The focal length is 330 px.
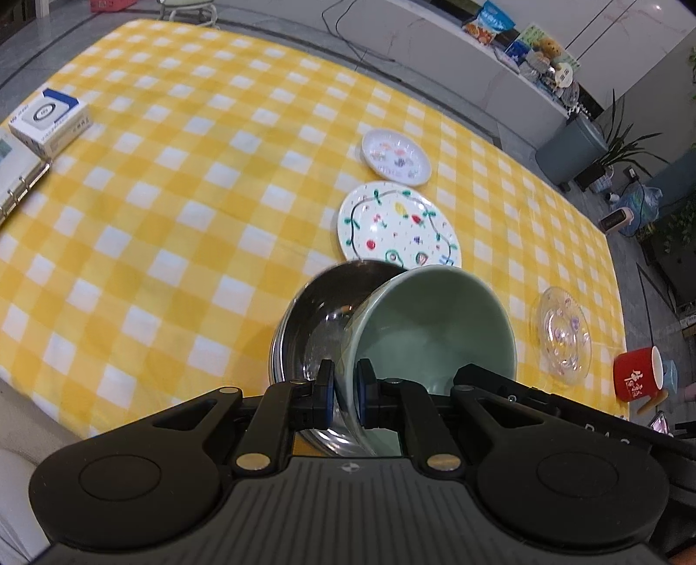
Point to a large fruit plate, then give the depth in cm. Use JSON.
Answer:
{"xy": [398, 228], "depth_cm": 33.1}

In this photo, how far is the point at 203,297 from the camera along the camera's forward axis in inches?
9.48

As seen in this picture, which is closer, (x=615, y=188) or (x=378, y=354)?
(x=378, y=354)

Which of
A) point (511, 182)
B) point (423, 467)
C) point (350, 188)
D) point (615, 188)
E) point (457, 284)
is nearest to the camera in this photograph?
point (423, 467)

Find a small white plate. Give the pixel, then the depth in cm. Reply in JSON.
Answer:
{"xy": [396, 157], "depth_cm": 38.0}

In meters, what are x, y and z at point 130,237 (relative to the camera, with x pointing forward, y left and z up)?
(0.232, 0.188, 0.046)

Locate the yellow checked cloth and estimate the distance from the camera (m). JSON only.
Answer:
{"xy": [174, 196], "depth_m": 0.259}

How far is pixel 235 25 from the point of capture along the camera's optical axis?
102.4cm

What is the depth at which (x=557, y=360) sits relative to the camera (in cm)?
36.4

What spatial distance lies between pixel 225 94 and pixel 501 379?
41.1 cm

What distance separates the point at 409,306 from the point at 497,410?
0.269 feet

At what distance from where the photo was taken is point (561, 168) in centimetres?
133.8

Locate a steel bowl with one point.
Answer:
[311,330]

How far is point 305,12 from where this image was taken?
43.63 inches

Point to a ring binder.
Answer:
[13,174]

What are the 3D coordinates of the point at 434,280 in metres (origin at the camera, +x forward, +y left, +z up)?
(0.149, -0.040, 0.005)

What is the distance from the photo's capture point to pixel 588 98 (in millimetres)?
1263

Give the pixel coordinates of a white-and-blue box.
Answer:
(48, 120)

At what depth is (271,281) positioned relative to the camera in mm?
267

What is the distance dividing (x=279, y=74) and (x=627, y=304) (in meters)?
2.017

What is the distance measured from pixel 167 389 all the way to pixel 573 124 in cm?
183.0

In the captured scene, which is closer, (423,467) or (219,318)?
(423,467)

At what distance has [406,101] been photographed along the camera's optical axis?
45.3 centimetres
